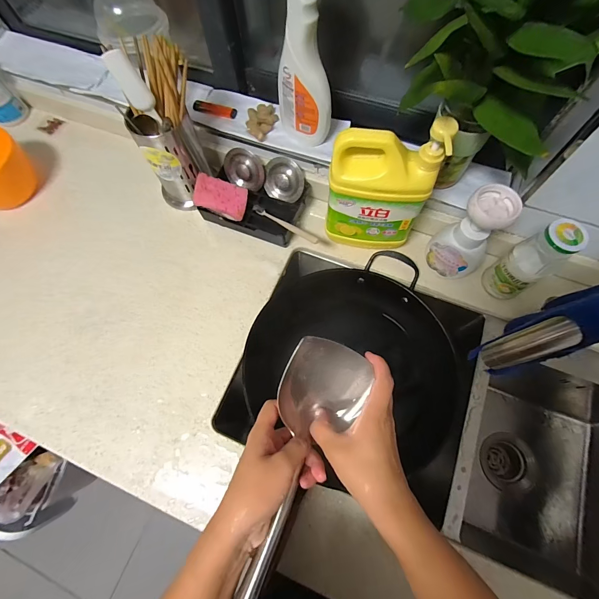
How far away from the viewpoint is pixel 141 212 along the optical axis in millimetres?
645

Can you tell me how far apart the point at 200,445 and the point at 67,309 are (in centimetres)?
35.1

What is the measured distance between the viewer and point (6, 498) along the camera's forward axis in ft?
1.677

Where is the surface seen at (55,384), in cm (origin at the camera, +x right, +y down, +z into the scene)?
(-41.0, 14.3, 52.2)

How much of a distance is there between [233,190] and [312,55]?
244 millimetres

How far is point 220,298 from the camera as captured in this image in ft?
1.837

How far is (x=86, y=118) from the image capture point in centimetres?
72.3

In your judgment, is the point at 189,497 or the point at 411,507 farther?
the point at 189,497

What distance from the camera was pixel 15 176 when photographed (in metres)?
0.640

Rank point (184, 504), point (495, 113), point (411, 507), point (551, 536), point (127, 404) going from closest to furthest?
1. point (411, 507)
2. point (495, 113)
3. point (184, 504)
4. point (127, 404)
5. point (551, 536)

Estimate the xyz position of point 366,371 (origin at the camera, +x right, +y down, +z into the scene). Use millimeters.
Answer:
(71, 77, 330)

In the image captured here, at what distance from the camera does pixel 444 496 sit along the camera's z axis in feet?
1.515

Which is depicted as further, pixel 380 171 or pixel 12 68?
pixel 12 68

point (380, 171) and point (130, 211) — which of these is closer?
point (380, 171)

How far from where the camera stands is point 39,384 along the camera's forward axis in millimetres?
523

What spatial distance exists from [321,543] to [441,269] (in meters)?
0.462

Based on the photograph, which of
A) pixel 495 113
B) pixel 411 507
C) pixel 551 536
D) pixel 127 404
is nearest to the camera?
pixel 411 507

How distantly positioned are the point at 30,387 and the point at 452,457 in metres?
0.696

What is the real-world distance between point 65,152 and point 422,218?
0.797 metres

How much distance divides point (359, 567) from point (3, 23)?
1270 millimetres

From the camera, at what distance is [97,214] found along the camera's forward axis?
0.653 m

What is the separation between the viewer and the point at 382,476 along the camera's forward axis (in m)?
0.271

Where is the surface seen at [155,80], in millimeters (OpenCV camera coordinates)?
(-227, -345, 490)
